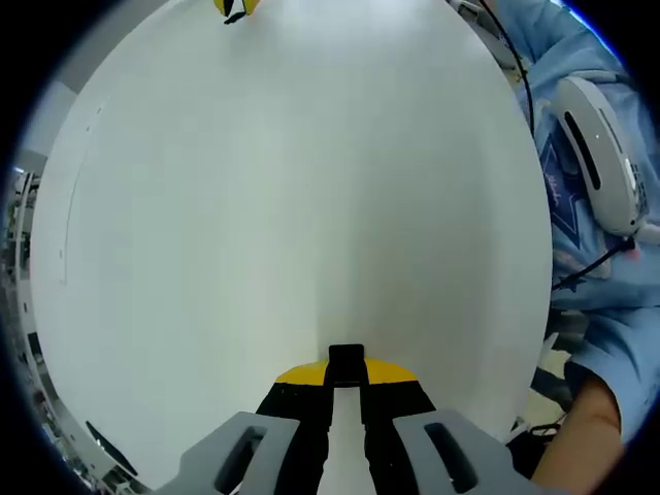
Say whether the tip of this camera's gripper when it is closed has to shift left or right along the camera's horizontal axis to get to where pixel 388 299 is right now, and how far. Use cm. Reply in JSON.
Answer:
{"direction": "right", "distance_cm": 3.0}

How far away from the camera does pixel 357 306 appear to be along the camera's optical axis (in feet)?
0.394

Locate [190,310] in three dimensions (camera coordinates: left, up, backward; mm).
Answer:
(96, -33, -114)

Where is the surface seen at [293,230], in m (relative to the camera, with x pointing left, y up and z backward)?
(0.026, 0.016, -0.119)

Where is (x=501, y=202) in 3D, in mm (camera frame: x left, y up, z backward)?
(-123, 43, -128)

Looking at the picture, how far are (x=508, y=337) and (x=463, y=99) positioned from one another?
0.204 m

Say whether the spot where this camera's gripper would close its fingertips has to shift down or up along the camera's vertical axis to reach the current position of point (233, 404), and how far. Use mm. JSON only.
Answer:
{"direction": "down", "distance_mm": 51}

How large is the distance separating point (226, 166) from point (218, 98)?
2.84 inches

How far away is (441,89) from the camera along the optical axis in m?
0.129

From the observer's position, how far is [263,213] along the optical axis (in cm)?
11.8

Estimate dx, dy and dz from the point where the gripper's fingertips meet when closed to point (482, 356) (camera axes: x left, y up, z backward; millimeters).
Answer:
(-108, -21, 0)

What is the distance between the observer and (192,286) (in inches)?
4.50

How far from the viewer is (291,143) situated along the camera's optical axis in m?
0.120

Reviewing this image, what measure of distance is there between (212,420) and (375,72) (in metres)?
0.301

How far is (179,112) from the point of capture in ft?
0.378

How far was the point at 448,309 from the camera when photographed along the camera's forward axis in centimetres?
12.3

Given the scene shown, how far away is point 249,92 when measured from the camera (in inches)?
4.69

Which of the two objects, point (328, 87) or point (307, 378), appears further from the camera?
point (328, 87)

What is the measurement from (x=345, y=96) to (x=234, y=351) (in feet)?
0.608

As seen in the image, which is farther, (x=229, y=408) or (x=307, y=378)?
(x=229, y=408)

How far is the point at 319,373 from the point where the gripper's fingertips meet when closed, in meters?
0.033

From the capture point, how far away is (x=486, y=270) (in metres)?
0.126

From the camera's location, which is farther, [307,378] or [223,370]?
[223,370]

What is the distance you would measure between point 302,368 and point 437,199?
0.408 feet

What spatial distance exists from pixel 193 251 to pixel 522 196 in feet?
0.823
